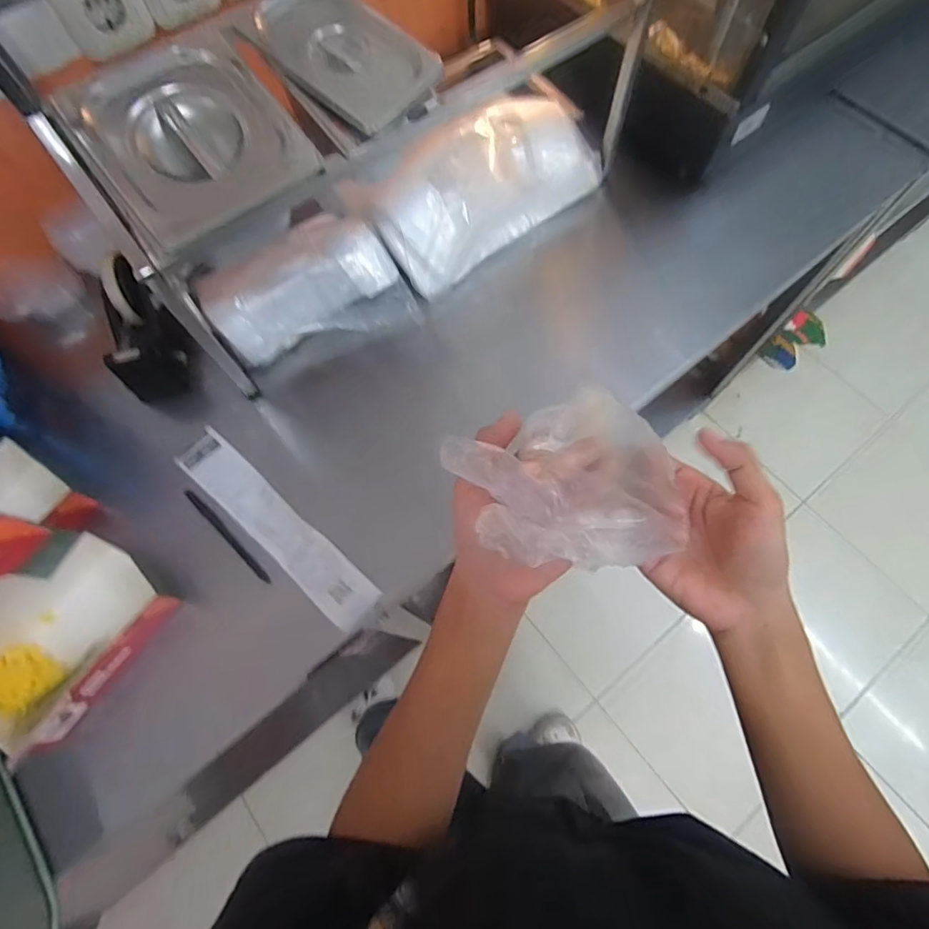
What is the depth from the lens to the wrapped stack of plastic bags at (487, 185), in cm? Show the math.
Edges: (388, 247), (574, 120)
True size across the view ≈ 29.6 cm
Size in the image = √((574 - 388)² + (247 - 120)²) = 225 px
Focal length ≈ 520 px
Depth = focal length · true size / size in the image = 520 · 29.6 / 225 = 68.4 cm
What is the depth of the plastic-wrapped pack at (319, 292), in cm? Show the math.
Edges: (218, 336), (386, 252)
True size across the view ≈ 23.5 cm
Size in the image = √((386 - 218)² + (336 - 252)²) = 188 px
Depth = focal length · true size / size in the image = 520 · 23.5 / 188 = 65.0 cm
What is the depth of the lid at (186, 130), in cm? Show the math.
Edges: (107, 190), (273, 97)
True size across the view ≈ 16.6 cm
Size in the image = √((273 - 107)² + (190 - 97)²) = 190 px
Depth = focal length · true size / size in the image = 520 · 16.6 / 190 = 45.4 cm
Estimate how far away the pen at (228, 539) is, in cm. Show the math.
Edges: (186, 490), (270, 583)
True size across the view ≈ 14.4 cm
Size in the image = √((270 - 186)² + (583 - 490)²) = 125 px
Depth = focal length · true size / size in the image = 520 · 14.4 / 125 = 59.9 cm
